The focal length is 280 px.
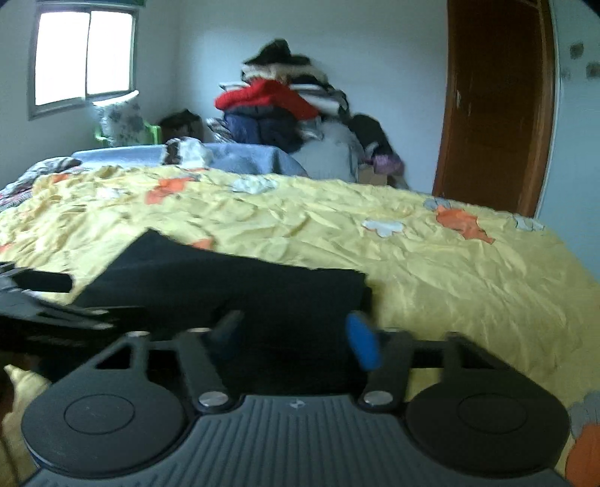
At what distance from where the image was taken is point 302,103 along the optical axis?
1.658 m

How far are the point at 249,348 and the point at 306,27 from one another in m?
2.521

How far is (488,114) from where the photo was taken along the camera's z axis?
1.558 m

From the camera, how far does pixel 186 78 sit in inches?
89.19

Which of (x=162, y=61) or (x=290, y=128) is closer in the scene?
(x=290, y=128)

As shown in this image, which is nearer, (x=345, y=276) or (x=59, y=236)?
(x=345, y=276)

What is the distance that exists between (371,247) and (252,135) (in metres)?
1.457

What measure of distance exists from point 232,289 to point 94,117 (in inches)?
95.54

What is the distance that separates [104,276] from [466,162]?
89.66 inches

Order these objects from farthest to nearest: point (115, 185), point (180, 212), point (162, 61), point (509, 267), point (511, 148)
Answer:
point (162, 61)
point (511, 148)
point (115, 185)
point (180, 212)
point (509, 267)

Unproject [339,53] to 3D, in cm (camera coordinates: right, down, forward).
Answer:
(33.6, -159.8, 181.5)

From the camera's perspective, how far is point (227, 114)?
1.670 meters

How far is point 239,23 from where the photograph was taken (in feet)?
6.177

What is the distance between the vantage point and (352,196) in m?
0.492

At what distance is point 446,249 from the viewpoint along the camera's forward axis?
12.90 inches

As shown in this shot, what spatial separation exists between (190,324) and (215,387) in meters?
0.145

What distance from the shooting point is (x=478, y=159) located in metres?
1.744

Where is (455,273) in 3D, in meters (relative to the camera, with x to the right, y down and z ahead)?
(0.178, 0.024, 0.281)

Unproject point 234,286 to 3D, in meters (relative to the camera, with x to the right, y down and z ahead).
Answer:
(-0.052, 0.028, 0.223)

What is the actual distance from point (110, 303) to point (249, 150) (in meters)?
0.825

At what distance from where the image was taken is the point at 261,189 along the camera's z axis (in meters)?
0.524

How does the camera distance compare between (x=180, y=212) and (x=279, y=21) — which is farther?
(x=279, y=21)

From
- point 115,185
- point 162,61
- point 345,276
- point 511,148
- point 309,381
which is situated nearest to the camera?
point 309,381
